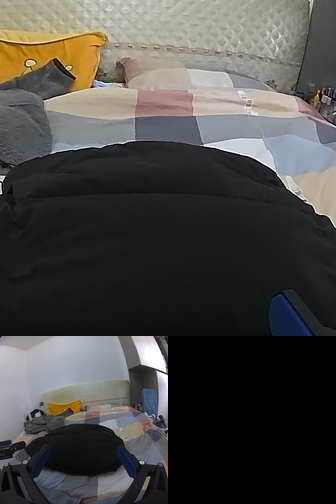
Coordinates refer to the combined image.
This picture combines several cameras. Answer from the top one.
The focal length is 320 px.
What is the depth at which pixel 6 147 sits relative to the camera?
640mm

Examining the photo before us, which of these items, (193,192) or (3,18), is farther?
(3,18)

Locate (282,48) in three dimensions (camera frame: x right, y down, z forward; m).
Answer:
(0.566, -0.587, 1.445)

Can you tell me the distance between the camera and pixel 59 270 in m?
0.28

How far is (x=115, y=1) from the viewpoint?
121.4 centimetres

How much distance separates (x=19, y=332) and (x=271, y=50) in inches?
60.23

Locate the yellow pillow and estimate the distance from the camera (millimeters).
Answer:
(21, 61), 1105 millimeters

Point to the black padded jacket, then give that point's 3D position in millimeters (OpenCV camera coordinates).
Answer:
(141, 253), at (-25, 80, 299)

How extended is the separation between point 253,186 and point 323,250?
0.13 metres

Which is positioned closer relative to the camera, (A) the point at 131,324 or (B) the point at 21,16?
(A) the point at 131,324

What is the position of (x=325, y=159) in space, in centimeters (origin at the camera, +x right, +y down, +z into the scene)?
(47.0, -3.4, 89.1)

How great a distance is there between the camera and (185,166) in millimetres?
411

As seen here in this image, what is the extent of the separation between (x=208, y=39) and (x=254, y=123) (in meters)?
0.57

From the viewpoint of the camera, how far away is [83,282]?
27.3 centimetres

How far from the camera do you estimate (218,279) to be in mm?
303

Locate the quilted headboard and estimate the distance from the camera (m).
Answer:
(121,6), 1.227 m

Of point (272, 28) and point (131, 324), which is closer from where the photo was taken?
point (131, 324)

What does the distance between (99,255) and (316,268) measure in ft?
0.85

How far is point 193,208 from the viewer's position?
0.35 meters

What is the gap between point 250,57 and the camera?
4.706 ft
